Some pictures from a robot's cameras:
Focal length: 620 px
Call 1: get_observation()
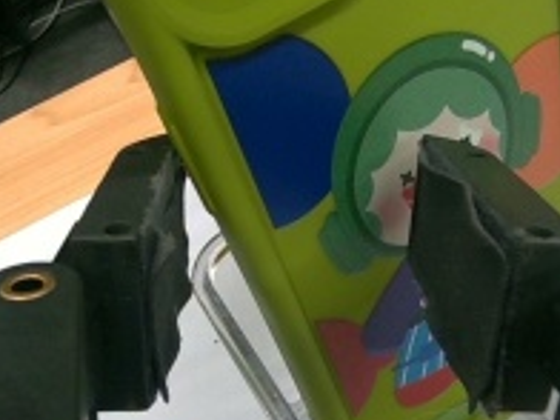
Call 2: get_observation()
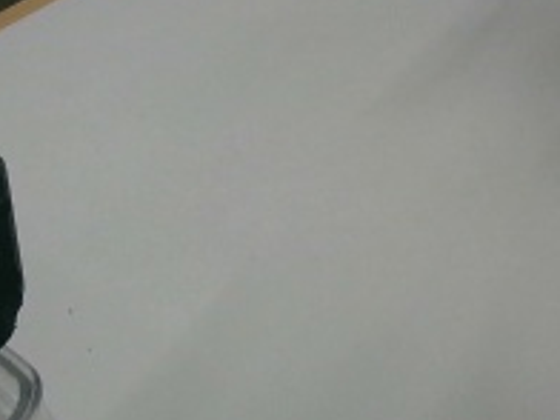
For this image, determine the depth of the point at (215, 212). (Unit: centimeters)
25

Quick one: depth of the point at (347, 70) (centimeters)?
32

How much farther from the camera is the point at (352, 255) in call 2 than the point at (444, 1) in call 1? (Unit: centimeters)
11

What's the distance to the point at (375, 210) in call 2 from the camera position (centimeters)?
23

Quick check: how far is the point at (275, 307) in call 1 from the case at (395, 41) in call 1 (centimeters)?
5

